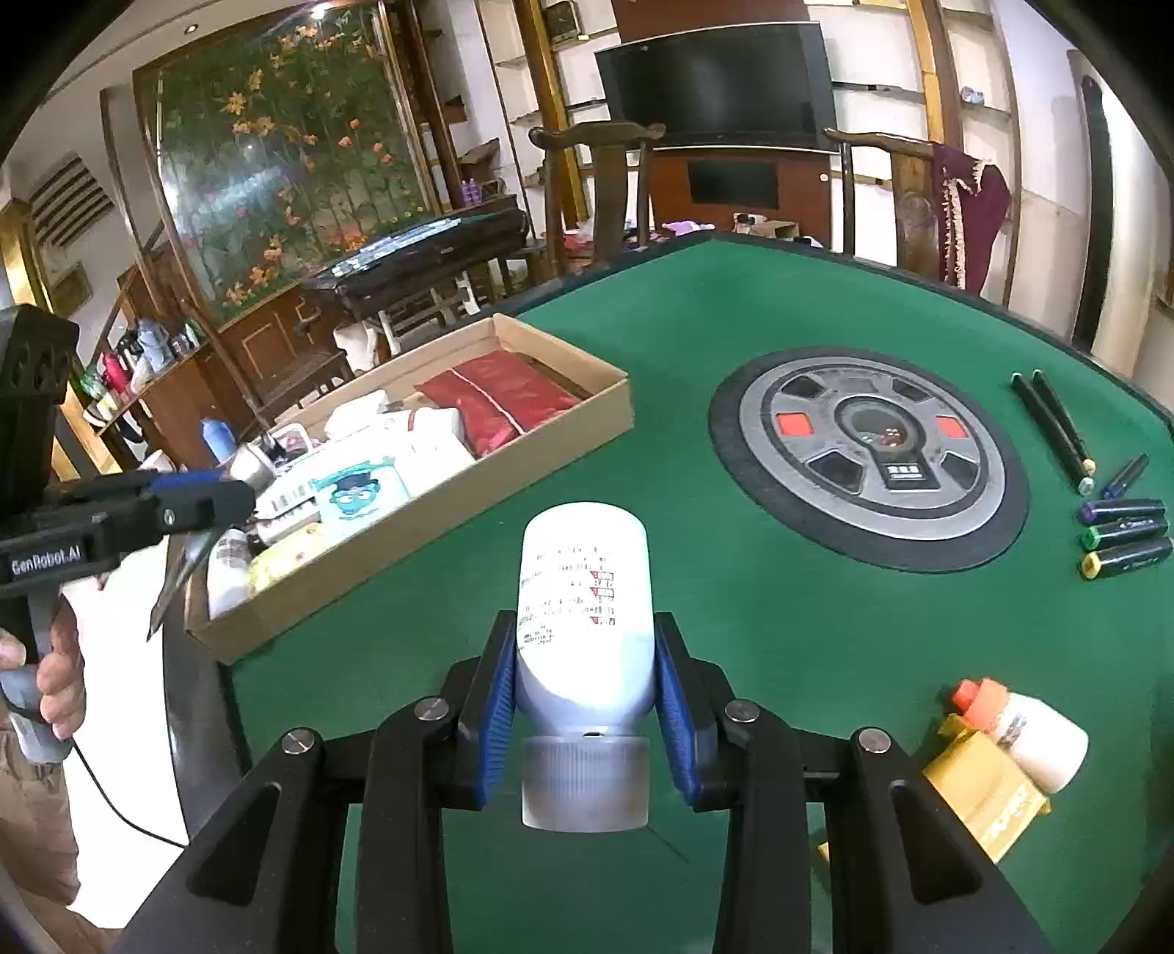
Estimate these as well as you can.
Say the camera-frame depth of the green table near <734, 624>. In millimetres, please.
Roughly 177 mm
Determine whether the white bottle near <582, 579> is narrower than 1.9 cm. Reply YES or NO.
NO
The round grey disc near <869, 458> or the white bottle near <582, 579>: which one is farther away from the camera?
The round grey disc
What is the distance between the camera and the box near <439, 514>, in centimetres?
Roughly 23.1 cm
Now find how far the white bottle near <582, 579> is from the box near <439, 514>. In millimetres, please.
Roughly 149 mm
